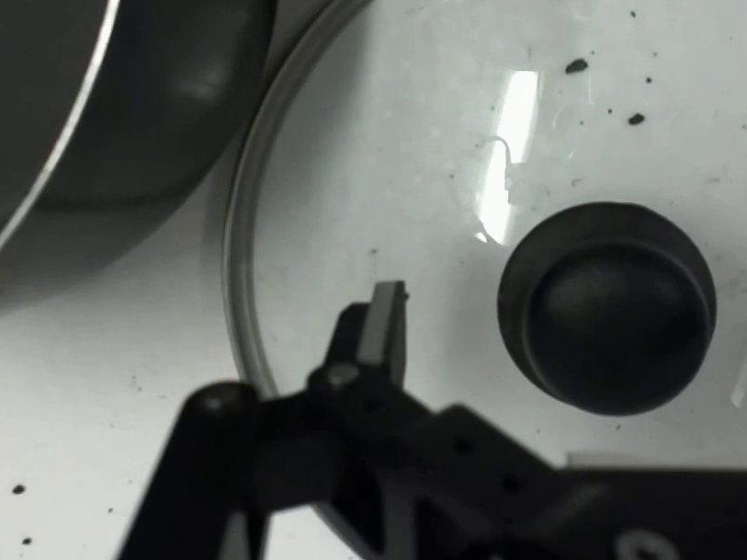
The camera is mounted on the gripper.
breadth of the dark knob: 6 centimetres.
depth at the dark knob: 18 centimetres.
